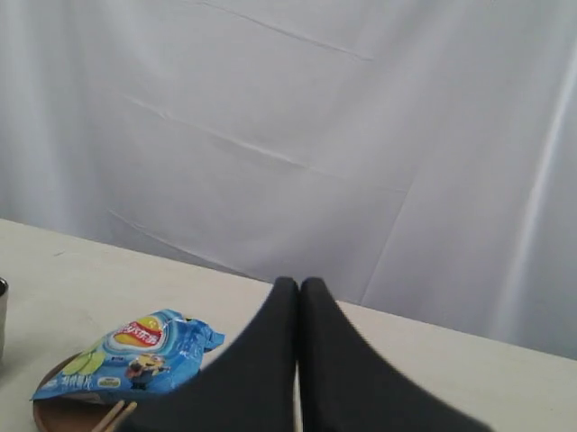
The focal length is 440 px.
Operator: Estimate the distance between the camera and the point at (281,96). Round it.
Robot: ~0.93 meters
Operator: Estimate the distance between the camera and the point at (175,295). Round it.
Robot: ~0.63 meters
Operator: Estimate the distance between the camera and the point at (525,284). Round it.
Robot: ~0.92 meters
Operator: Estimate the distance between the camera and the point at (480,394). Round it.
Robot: ~0.57 meters
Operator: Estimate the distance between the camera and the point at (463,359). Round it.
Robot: ~0.65 meters
